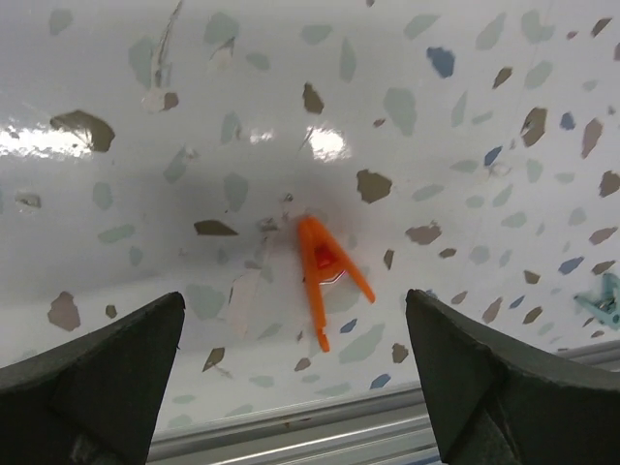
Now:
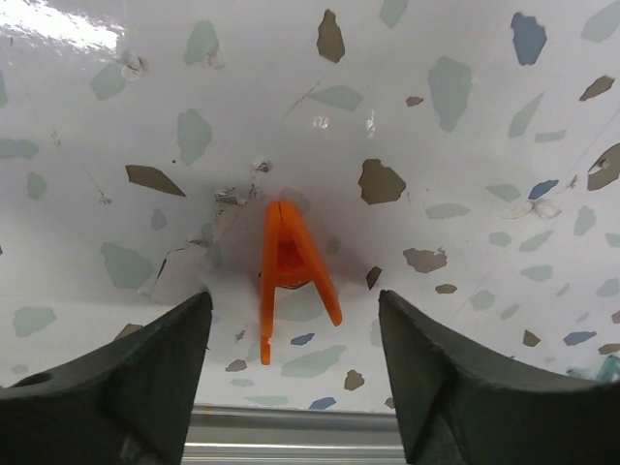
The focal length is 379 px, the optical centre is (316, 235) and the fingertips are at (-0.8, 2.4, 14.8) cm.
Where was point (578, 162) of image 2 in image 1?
[510, 129]
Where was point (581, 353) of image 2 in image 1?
[579, 278]
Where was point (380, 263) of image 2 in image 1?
[391, 245]
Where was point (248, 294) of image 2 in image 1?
[299, 299]
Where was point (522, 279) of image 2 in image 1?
[504, 229]
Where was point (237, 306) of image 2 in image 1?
[293, 311]
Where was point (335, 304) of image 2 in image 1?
[367, 287]
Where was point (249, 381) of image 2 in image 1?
[315, 376]
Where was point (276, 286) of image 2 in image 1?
[320, 283]
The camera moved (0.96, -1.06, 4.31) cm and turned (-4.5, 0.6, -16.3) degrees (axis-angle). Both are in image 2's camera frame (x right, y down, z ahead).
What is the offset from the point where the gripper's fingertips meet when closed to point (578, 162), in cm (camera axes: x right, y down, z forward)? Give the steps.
Same point in image 1: (510, 129)
Lens distortion: small
Corrected for the turn = (510, 129) rotated by (4.5, -0.6, 16.3) degrees = (535, 157)
Disparity in x = 535 − 578 = -43 px
Pixels from centre = 535 − 316 = 219 px
Depth = (focal length × move right − pixels from centre × move ahead) ÷ disparity = (379 × 0.96 − 219 × 4.31) ÷ (-43) = (363.84 − 943.89) ÷ (-43) = -580.05 ÷ (-43) = 13.5 cm
Right of the camera ≈ 9.5 cm
Down from the camera ≈ -2.7 cm
Offset = (right, down, depth) − fingertips = (9.5, -2.7, 13.5) − (-0.8, 2.4, 14.8) = (10.3, -5.1, -1.3) cm
Between the fingers? no
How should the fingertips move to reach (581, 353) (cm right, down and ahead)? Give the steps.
Same point in image 1: (579, 278)
Lens distortion: small
Corrected for the turn = (579, 278) rotated by (4.5, -0.6, 16.3) degrees = (552, 318)
Disparity in y = 318 − 353 = -35 px
Pixels from centre = 318 − 235 = 83 px
Depth = (focal length × move down − pixels from centre × move ahead) ÷ disparity = (379 × (-1.06) − 83 × 4.31) ÷ (-35) = (-401.74 − 357.73) ÷ (-35) = -759.47 ÷ (-35) = 21.7 cm
Right of the camera ≈ 15.4 cm
Down from the camera ≈ 6.8 cm
Offset = (right, down, depth) − fingertips = (15.4, 6.8, 21.7) − (-0.8, 2.4, 14.8) = (16.2, 4.4, 6.9) cm
Between the fingers? no
